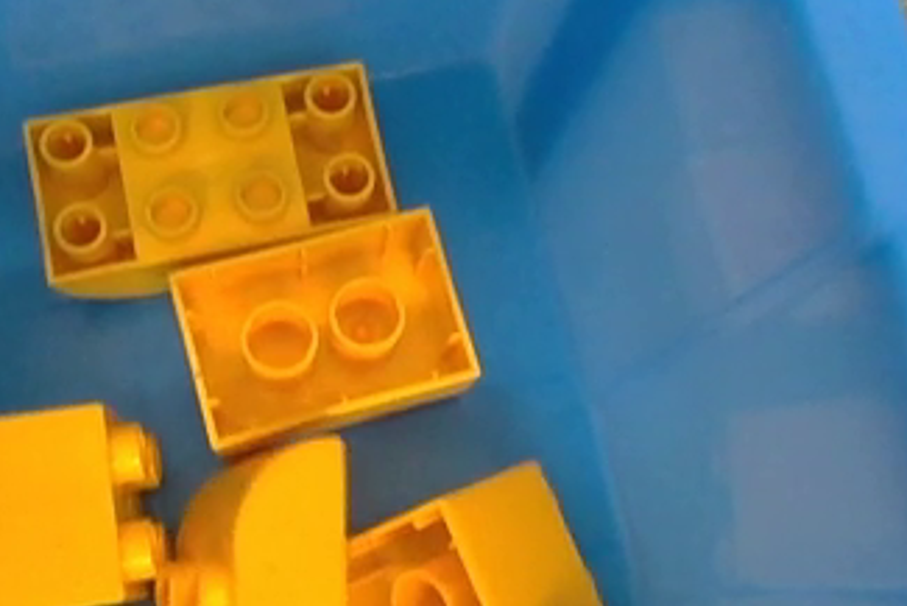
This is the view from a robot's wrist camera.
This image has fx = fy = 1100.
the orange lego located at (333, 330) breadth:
3.2 centimeters
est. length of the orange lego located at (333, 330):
4.7 centimeters
